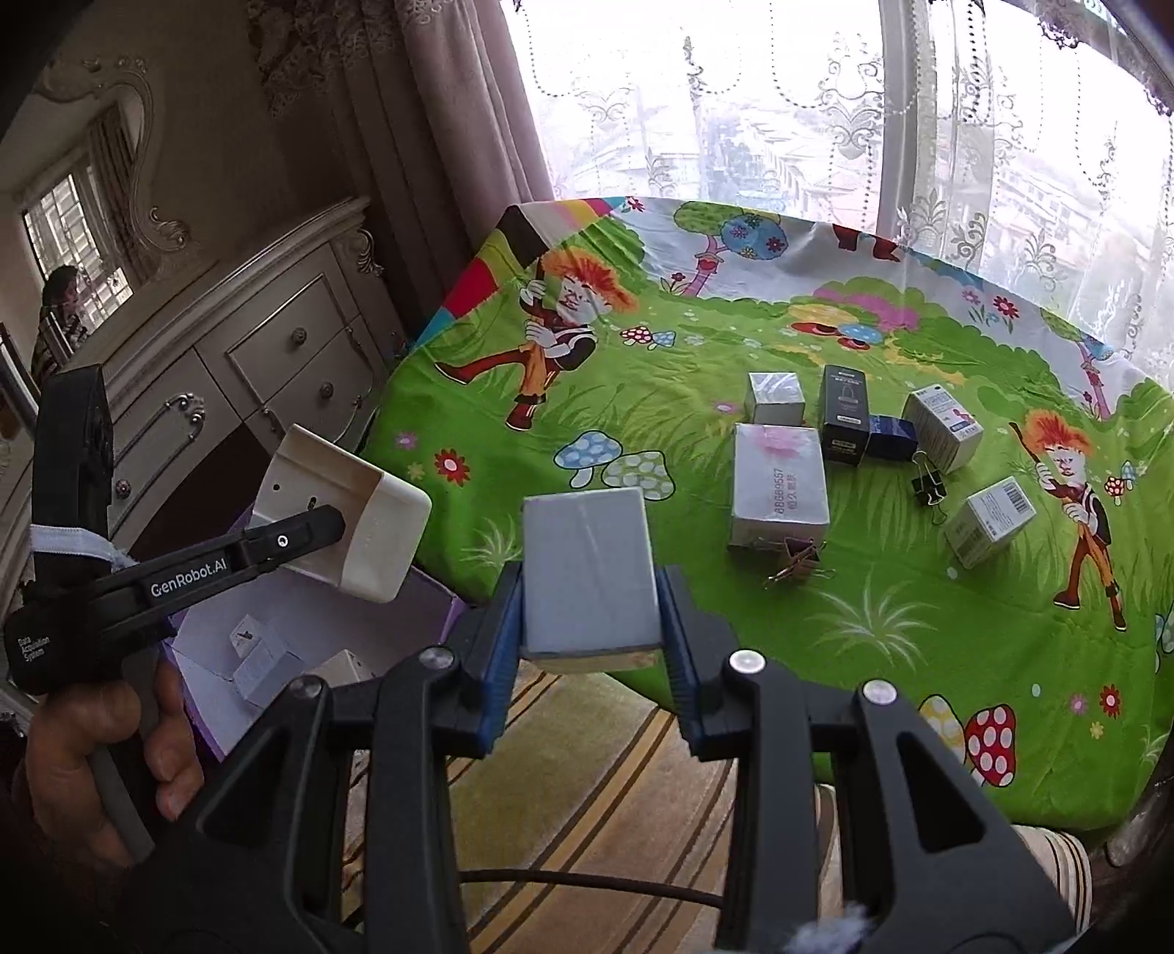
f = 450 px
Input: Between saying the barcode box seen at (947, 428) is on the photo's right and saying it is on the photo's left, which is the mistake, the second or the first?
Output: the second
Input: If you need the shorter item, which of the white medicine box seen at (780, 492) or the pale grey box seen at (588, 581) should you not choose?
Output: the white medicine box
Input: Which of the pale grey box seen at (588, 581) or the white medicine box seen at (780, 492) would a compact lightbox more easily hold for photographing?
Output: the pale grey box
